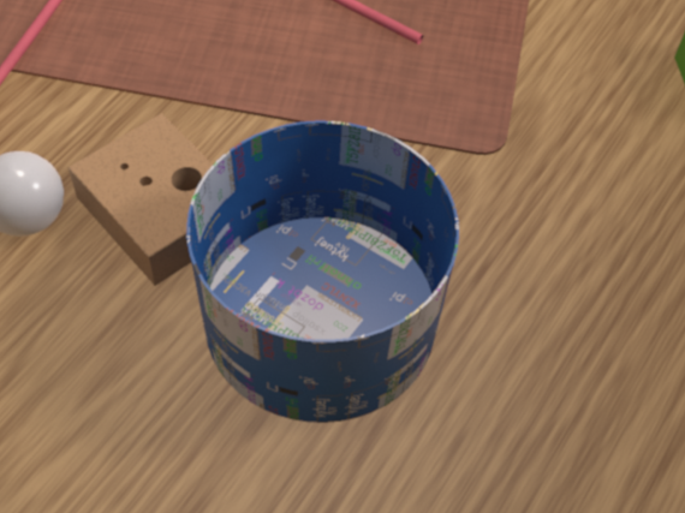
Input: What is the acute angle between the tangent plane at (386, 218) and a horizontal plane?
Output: approx. 89°
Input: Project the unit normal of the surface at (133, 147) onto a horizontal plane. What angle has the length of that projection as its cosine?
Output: approx. 90°
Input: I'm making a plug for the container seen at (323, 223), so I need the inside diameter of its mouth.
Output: approx. 11.4 cm
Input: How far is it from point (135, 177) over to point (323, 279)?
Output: approx. 10.8 cm
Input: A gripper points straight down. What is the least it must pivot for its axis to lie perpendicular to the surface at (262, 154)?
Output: approx. 89°
